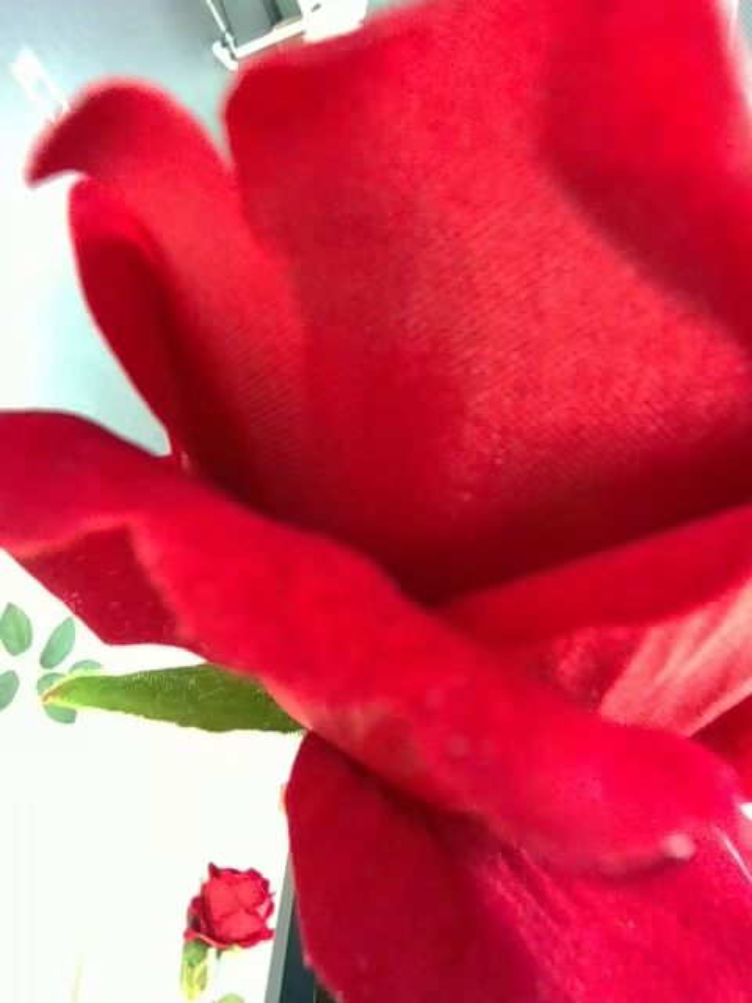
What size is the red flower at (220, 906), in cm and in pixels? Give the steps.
Physical size: about 7.6 cm
Opposite edges: (191, 902), (270, 913)
Size in pixels = sqrt((270 - 191)^2 + (913 - 902)^2) = 80 px
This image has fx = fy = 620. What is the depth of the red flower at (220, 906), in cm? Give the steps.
Distance from the camera = focal length * physical size / size in pixels = 620 * 7.6 / 80 = 58.9 cm
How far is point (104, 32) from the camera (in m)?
2.340
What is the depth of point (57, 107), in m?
1.935
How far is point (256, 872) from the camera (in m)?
0.613
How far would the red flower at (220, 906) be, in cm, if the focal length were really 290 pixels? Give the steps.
Distance from the camera = focal length * physical size / size in pixels = 290 * 7.6 / 80 = 27.6 cm
